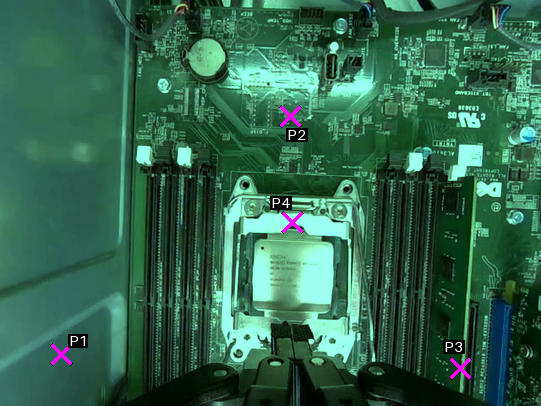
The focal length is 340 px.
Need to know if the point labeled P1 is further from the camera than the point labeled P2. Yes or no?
no

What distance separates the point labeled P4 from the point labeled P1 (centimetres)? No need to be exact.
12 centimeters

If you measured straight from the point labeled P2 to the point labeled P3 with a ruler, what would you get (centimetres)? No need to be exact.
15 centimeters

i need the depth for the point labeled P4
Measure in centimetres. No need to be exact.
18 centimeters

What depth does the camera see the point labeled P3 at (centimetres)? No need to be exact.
15 centimeters

